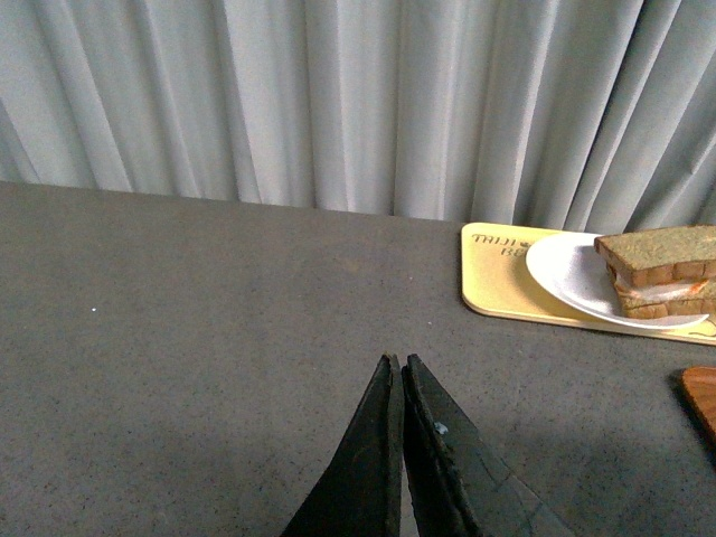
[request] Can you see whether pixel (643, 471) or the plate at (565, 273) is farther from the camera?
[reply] The plate at (565, 273).
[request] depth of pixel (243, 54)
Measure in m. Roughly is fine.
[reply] 0.61 m.
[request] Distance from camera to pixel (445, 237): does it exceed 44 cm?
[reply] Yes.
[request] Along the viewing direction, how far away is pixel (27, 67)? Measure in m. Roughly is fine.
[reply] 0.69 m.
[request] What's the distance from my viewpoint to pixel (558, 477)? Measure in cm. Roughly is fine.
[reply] 34 cm.
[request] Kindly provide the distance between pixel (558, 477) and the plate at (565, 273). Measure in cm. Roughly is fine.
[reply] 30 cm.
